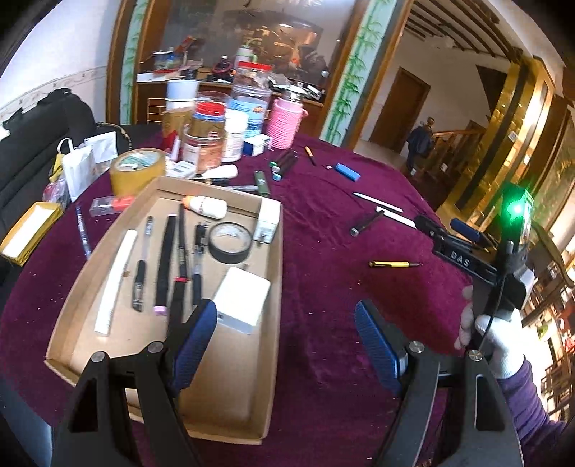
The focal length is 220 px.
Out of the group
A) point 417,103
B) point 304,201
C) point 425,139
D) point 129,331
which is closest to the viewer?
point 129,331

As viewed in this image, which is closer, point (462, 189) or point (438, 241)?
point (438, 241)

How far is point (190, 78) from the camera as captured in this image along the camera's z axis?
1043mm

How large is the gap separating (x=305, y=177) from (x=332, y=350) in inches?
15.25

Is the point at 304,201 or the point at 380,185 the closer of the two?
the point at 304,201

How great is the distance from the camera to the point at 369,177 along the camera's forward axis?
63.3 centimetres

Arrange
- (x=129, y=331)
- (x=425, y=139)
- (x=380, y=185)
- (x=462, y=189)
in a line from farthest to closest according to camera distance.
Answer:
(x=425, y=139) → (x=462, y=189) → (x=380, y=185) → (x=129, y=331)

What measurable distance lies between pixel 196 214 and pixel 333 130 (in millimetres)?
1380

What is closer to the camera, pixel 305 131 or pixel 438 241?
pixel 438 241

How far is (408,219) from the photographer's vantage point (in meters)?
0.514

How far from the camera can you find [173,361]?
65mm

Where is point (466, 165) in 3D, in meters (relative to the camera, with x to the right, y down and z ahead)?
(2.923, -1.243, 2.534)

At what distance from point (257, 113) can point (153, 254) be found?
0.421 m

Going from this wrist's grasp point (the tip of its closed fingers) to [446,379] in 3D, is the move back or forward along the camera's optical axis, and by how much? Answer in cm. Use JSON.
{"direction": "back", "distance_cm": 7.5}

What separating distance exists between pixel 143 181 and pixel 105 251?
0.471 feet

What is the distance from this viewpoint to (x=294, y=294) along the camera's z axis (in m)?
0.264

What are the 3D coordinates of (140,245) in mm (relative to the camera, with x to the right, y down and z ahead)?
(-189, 6, 242)

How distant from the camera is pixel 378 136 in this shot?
4376 millimetres

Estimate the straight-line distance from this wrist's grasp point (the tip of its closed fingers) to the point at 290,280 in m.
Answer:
0.148

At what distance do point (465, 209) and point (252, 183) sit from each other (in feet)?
7.515

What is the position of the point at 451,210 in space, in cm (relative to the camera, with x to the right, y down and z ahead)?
(178.6, -33.9, 188.8)

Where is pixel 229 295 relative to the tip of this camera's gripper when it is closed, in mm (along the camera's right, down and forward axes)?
(-55, 18, 77)

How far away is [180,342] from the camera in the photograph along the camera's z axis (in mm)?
75

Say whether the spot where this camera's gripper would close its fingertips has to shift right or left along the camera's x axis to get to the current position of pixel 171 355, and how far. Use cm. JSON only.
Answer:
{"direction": "left", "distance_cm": 4.3}

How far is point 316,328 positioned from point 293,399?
8.8cm

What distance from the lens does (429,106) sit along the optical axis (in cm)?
360.8

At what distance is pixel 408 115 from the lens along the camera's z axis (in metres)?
3.935
